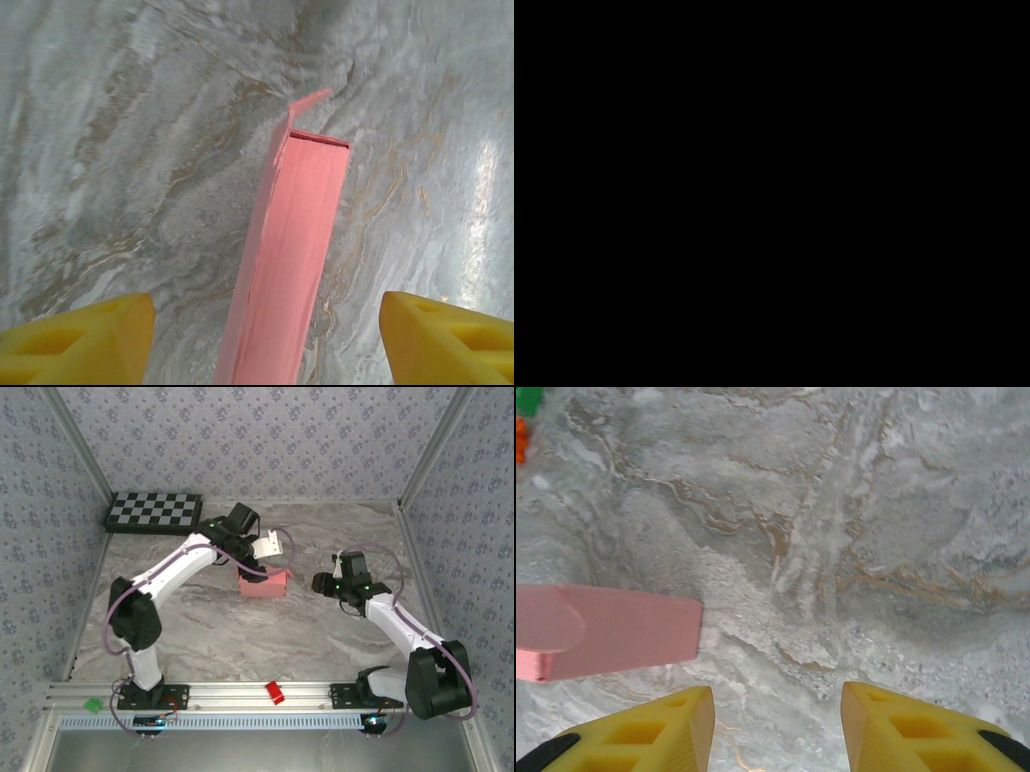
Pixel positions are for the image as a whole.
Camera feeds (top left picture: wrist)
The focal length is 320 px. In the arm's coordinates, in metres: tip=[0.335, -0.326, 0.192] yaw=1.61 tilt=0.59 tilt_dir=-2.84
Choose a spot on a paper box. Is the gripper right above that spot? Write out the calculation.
Paper box: pixel (289, 265)
Spot straight below the gripper: (289, 278)
Offset right in the picture: about 0.000 m
Offset up in the picture: about 0.007 m
Picture right, in the arm's axes = (cos(yaw), sin(yaw)) = (cos(1.61), sin(1.61)) = (-0.039, 0.999)
Picture up, in the arm's axes = (-sin(yaw), cos(yaw)) = (-0.999, -0.039)
Move = offset right * picture right + offset up * picture up = 0.000 * (-0.039, 0.999) + 0.007 * (-0.999, -0.039) = (-0.007, 0.000) m
Target = tip + move = (0.335, -0.326) + (-0.007, 0.000) = (0.328, -0.326) m
Distance to move = sqrt((-0.007)^2 + 0.000^2) = 0.007 m
Lined up (within 0.02 m)? 0.007 < 0.02, so yes
